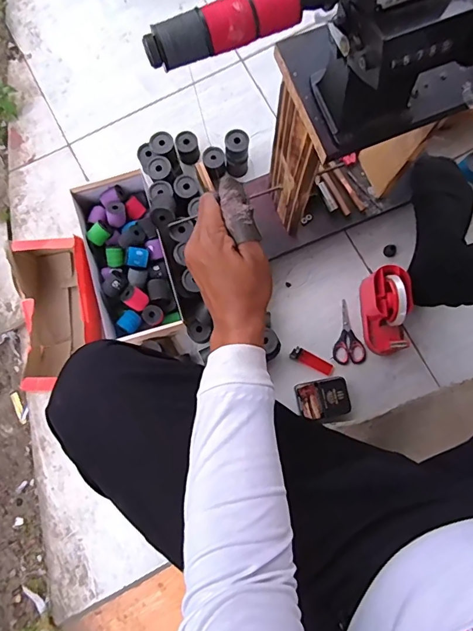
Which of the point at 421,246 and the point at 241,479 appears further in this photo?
the point at 421,246

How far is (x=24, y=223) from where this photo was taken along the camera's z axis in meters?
0.878

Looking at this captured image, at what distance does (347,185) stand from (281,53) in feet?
1.138

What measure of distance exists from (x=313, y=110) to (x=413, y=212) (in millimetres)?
408

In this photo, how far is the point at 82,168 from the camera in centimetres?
89.7

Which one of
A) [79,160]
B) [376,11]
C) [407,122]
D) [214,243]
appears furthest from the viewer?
[79,160]

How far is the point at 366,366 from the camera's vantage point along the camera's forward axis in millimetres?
829

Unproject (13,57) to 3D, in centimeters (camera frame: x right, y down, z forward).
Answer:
(-48.3, -56.0, 96.5)

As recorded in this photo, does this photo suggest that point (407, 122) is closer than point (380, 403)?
Yes

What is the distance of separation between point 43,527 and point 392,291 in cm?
74.6

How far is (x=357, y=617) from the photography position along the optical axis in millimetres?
397

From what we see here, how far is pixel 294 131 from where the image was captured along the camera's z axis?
1.801ft

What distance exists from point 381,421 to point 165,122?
72.1 cm

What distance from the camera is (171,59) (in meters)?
0.323

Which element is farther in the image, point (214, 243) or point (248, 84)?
point (248, 84)

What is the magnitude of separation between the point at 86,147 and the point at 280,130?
486 millimetres

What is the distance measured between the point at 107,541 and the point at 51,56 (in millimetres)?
962

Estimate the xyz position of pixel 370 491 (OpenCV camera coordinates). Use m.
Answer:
(0.150, 0.197, 0.498)

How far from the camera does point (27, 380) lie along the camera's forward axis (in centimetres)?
73.3

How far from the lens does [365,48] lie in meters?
0.367

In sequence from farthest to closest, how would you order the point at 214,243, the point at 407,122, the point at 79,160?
1. the point at 79,160
2. the point at 407,122
3. the point at 214,243

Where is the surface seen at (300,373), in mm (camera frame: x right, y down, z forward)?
(119, 108, 825)

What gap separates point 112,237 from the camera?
81.2 cm
